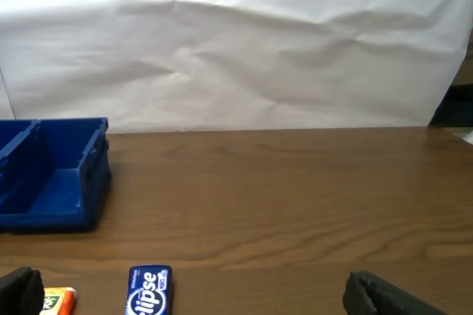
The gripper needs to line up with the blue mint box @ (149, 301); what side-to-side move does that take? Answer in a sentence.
The arm's lateral step to align the jaws with the blue mint box @ (149, 301) is 41 mm left.
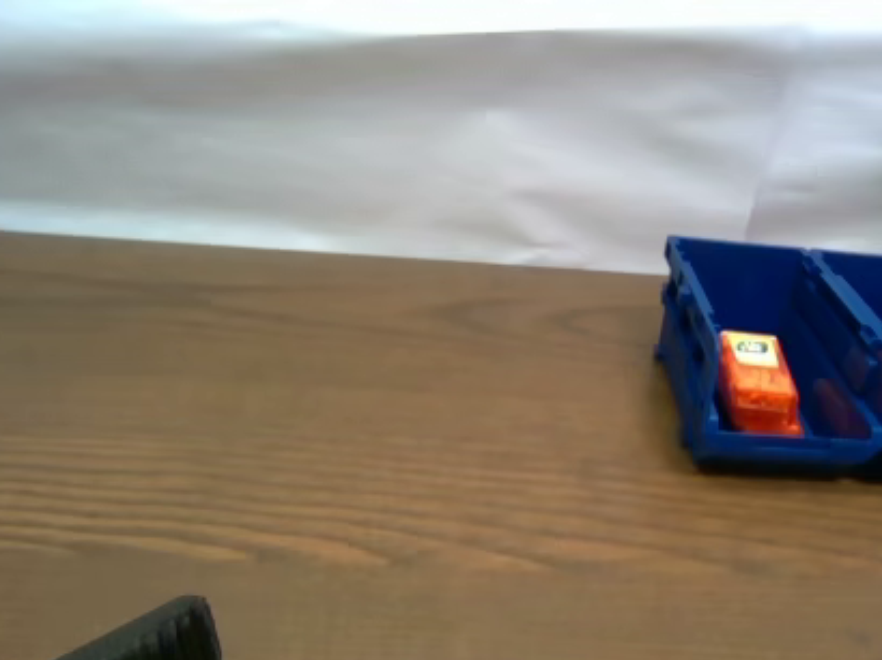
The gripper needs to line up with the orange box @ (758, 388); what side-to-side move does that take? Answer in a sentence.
The arm's lateral step to align the jaws with the orange box @ (758, 388) is 104 mm right.
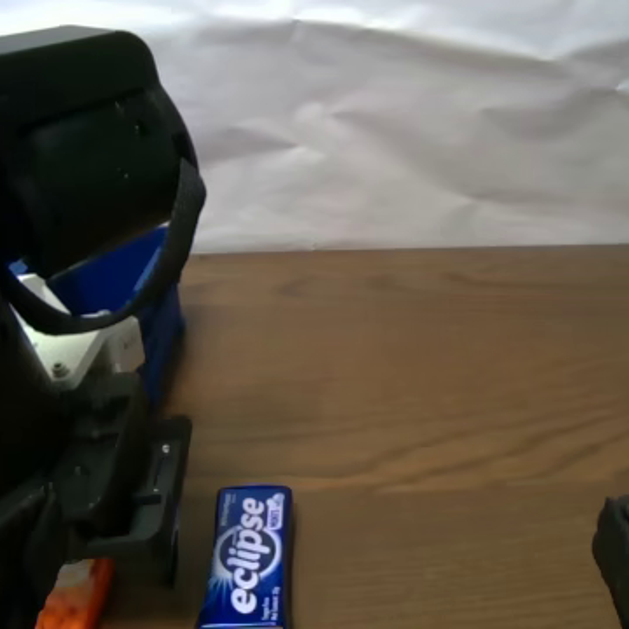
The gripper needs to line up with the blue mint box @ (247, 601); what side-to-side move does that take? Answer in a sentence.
The arm's lateral step to align the jaws with the blue mint box @ (247, 601) is 39 mm left.
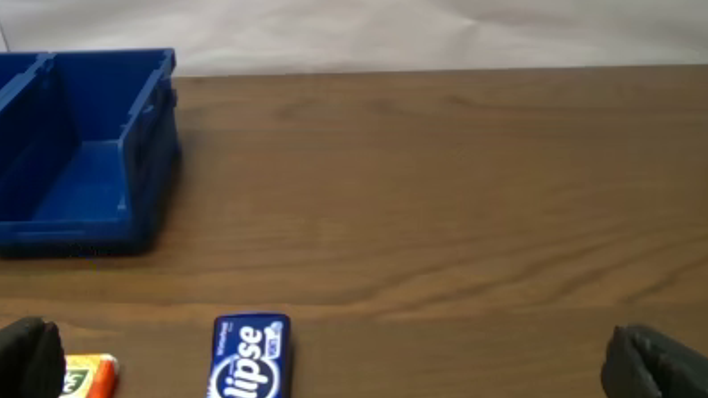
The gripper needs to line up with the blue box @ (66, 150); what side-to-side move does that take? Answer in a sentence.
The arm's lateral step to align the jaws with the blue box @ (66, 150) is 222 mm left.
